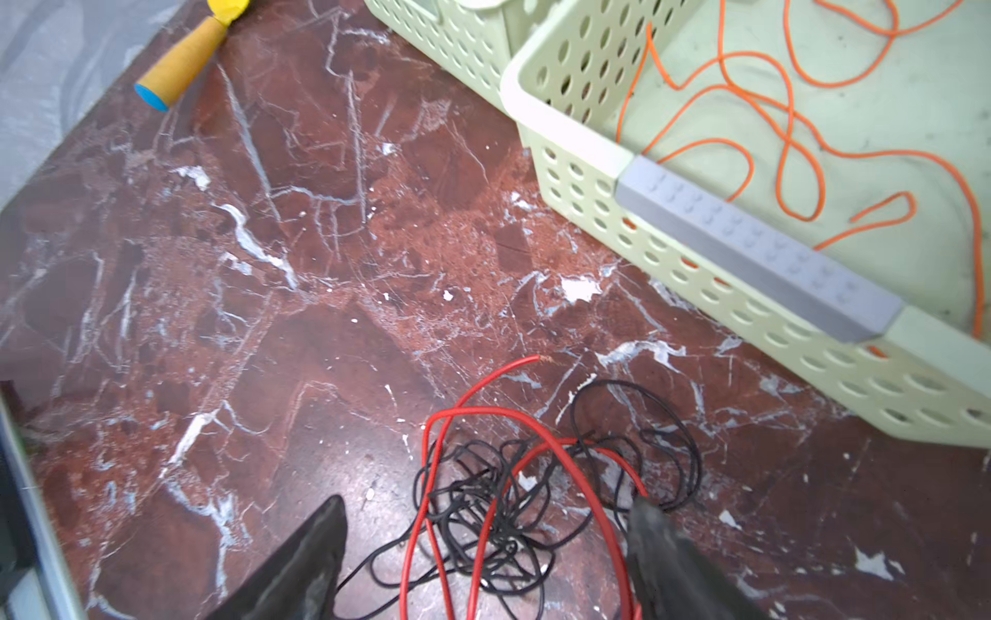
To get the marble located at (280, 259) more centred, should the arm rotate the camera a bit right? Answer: No
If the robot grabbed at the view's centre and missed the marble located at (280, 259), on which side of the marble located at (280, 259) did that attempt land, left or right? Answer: Right
